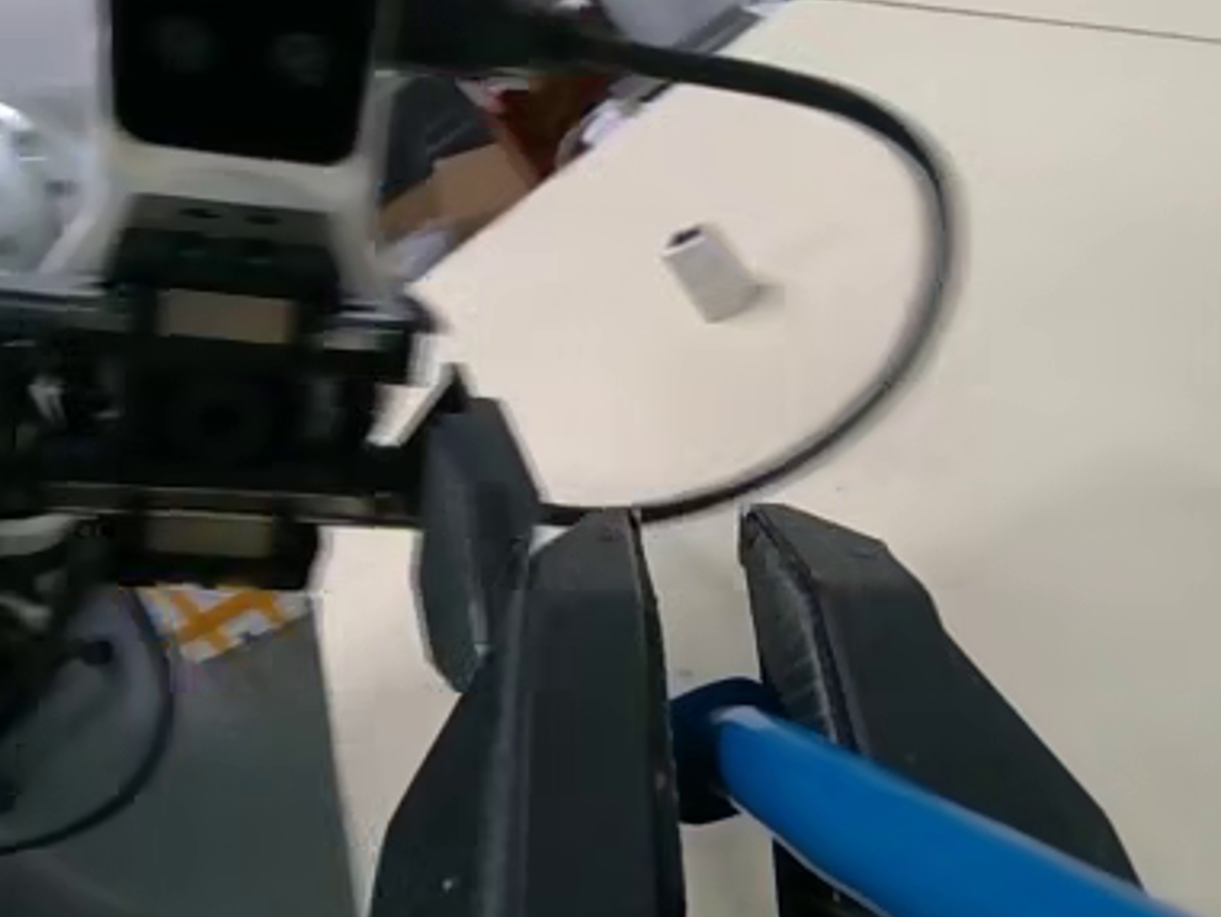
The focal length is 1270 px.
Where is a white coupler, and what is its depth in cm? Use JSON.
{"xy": [706, 270], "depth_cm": 46.5}
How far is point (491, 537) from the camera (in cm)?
16.1
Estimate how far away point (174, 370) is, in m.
0.189
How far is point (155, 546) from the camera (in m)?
0.214
